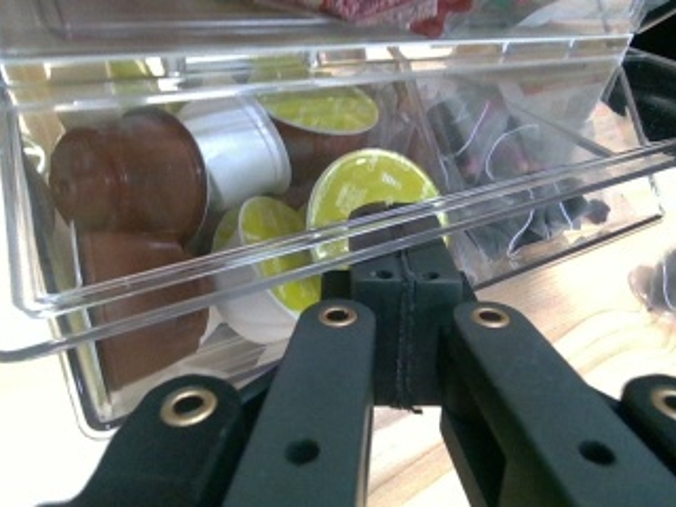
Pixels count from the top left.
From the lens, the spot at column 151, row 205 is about 150 millimeters away.
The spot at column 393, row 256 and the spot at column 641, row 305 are 270 millimeters apart.
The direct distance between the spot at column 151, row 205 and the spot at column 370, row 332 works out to 104 millimeters.
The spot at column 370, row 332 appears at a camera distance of 74 millimeters.
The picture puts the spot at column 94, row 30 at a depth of 116 millimeters.
